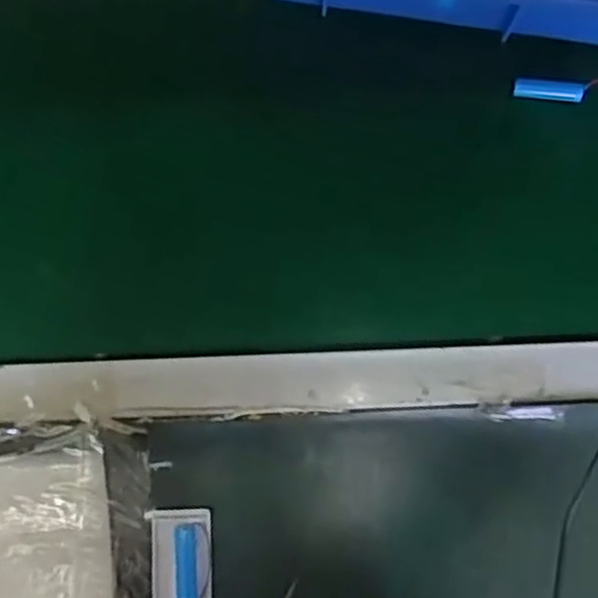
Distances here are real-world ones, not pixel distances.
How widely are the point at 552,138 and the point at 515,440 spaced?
0.230 m

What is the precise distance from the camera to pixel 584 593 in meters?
0.497

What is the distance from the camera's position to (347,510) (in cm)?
52.5

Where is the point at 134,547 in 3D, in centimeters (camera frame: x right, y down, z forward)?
(-11.2, 16.9, 51.3)

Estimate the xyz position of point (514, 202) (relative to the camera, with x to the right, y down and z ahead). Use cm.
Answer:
(17.1, -7.7, 60.6)

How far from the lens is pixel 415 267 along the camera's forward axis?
65.3cm

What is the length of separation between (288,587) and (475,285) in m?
0.278

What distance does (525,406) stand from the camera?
1.759ft

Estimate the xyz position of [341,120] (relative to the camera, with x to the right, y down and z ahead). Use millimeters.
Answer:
(37, -156, 650)

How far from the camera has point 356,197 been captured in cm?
66.4

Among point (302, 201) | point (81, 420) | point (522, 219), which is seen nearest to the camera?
point (81, 420)

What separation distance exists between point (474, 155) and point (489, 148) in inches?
0.49

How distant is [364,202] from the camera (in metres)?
0.663

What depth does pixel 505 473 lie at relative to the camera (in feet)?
1.759

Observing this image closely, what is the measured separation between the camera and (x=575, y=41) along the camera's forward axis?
547 millimetres

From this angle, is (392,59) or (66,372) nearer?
(66,372)

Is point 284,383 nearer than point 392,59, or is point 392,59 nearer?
point 284,383

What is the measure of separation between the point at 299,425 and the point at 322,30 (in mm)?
329

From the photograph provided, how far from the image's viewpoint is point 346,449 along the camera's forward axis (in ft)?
1.737

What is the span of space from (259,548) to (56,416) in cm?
16.6

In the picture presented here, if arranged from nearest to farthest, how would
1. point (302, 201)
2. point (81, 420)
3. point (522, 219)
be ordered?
point (81, 420), point (522, 219), point (302, 201)

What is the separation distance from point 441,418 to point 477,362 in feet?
0.155
